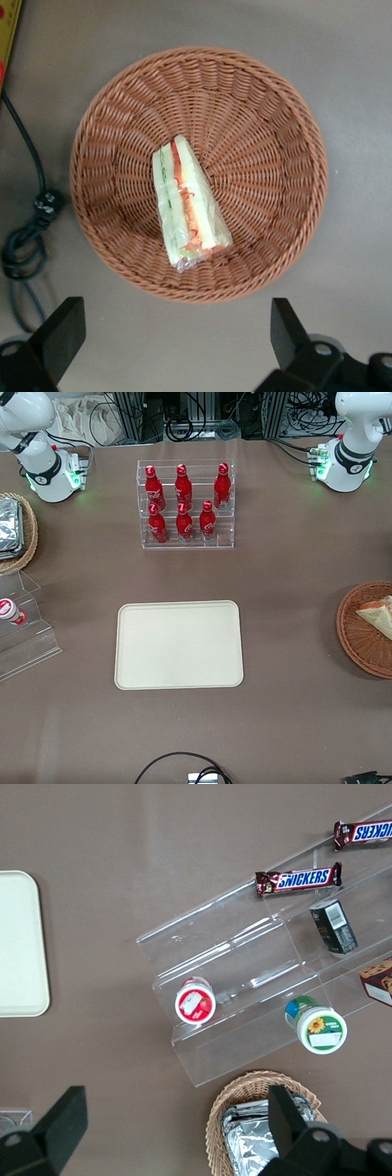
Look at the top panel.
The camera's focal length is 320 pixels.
So how far is the sandwich at 187,208 from pixel 296,131? approximately 14.9 centimeters
Which sits closer to the camera, pixel 328,329 or pixel 291,94, in this frame? pixel 291,94
Is the sandwich at 187,208 or is pixel 122,269 the farther one from the camera? pixel 122,269
Need the closer of pixel 178,150 and pixel 171,359 to the camera. pixel 178,150
Could you work out the distance between pixel 328,329 and pixel 178,150? approximately 32.1 centimeters
Need depth of pixel 341,114 from the camera. approximately 38.6 centimeters
What is the distance between pixel 171,359 and pixel 122,269, measured point to point? approximately 17.9 centimeters
